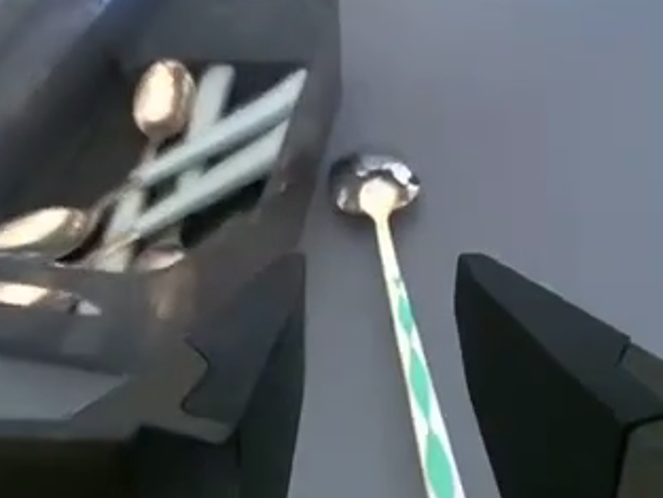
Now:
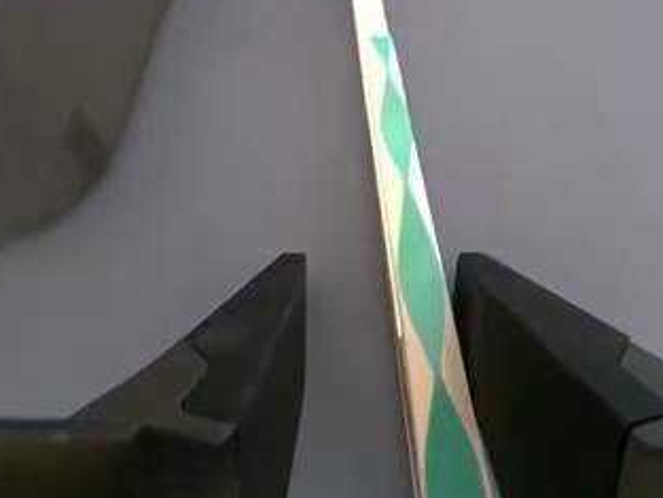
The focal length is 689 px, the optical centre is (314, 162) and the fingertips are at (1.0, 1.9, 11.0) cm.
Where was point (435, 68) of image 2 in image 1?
[424, 292]
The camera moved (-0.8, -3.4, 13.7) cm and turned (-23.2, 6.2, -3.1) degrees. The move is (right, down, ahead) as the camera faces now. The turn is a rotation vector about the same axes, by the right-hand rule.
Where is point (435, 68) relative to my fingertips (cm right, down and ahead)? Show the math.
Match in image 1: (424, 292)
Lens distortion: small
With the camera's turn undone = (424, 292) rotated by (23.2, -6.2, 3.1) degrees = (348, 13)
Shift in x = 348 - 435 = -87 px
Pixels from centre = 348 - 314 = 34 px
Depth = (focal length * move right - pixels from centre * move ahead) / shift = (689 * (-0.8) - 34 * 13.7) / (-87) = (-551.2 - 465.8) / (-87) = -1017 / (-87) = 11.7 cm
Right of the camera = (x - centre x) * depth / focal length = (435 - 314) * 11.7 / 689 = 2.1 cm
Down from the camera = (y - centre y) * depth / focal length = (68 - 162) * 11.7 / 689 = -1.6 cm
Offset = (right, down, depth) - fingertips = (2.1, -1.6, 11.7) - (1.0, 1.9, 11.0) = (1.1, -3.5, 0.7) cm
Between the fingers? no
